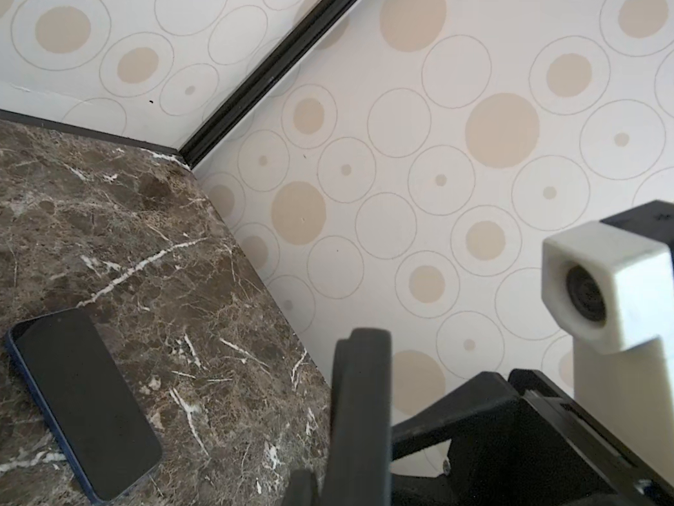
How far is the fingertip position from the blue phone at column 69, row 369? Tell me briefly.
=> 0.328 metres from the fingertips.
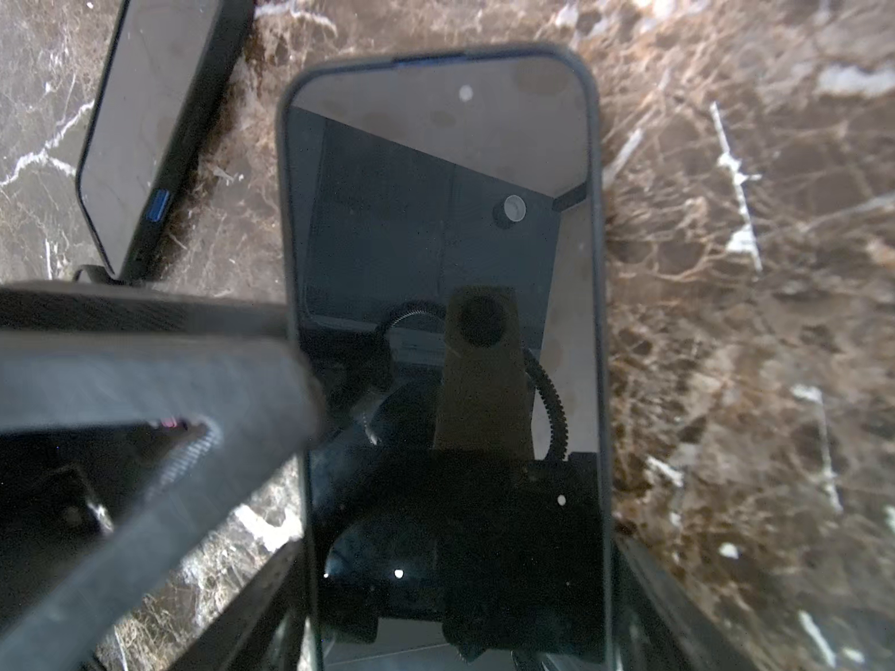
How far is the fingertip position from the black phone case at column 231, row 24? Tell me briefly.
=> 0.190 metres from the fingertips.
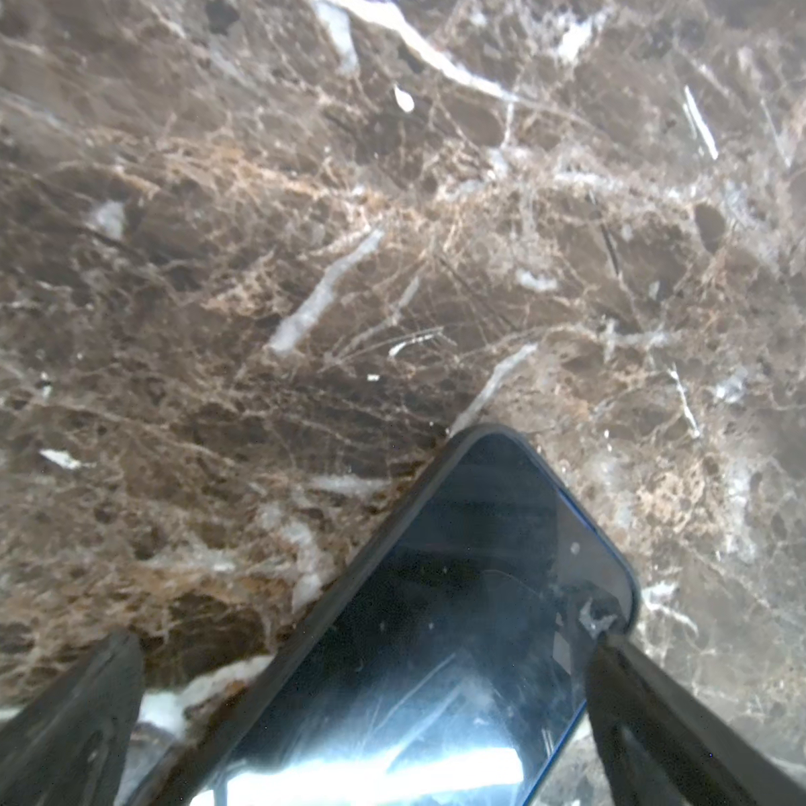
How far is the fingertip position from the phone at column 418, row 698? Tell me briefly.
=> 0.026 metres from the fingertips.
